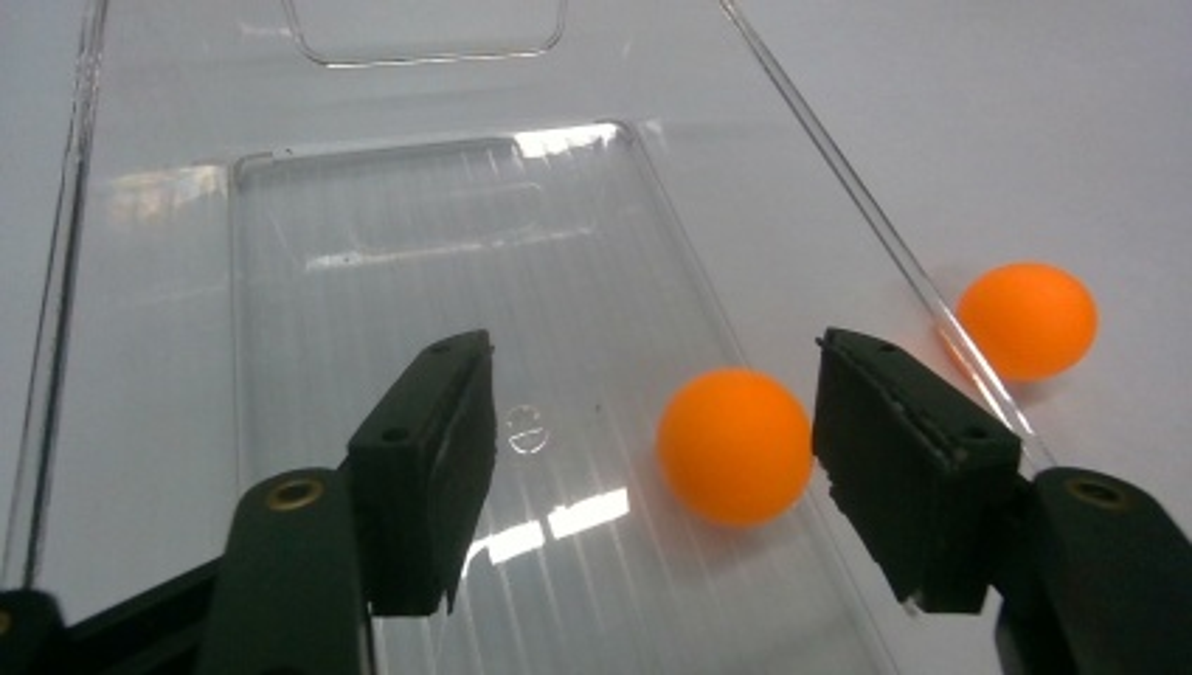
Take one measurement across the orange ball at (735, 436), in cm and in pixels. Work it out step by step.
Physical size ≈ 4.0 cm
Endpoints: (735, 369), (735, 524)
Size in pixels = 524 - 369 = 155 px
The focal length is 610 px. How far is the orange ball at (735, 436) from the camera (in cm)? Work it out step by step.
Depth = focal length * physical size / size in pixels = 610 * 4.0 / 155 = 15.7 cm
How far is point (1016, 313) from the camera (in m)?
0.195
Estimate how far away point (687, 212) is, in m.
0.239
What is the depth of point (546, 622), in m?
0.155
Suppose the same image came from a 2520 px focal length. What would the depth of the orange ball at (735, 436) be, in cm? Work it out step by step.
Depth = focal length * physical size / size in pixels = 2520 * 4.0 / 155 = 65.0 cm
